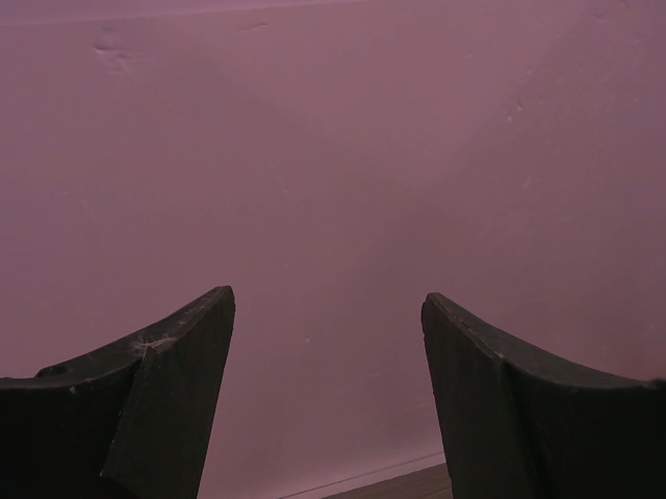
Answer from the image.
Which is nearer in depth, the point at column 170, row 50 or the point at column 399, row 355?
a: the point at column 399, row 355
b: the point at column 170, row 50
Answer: b
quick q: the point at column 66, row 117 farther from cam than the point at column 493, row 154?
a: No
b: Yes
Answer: a
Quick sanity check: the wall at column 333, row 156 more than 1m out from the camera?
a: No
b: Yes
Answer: a
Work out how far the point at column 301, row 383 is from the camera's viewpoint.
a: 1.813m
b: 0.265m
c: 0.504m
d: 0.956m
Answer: c
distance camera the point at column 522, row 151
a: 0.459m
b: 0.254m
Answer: a
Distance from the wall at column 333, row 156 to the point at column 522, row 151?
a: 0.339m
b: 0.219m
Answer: b
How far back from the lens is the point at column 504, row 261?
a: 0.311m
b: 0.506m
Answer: b
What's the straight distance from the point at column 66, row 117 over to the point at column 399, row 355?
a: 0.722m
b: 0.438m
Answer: b
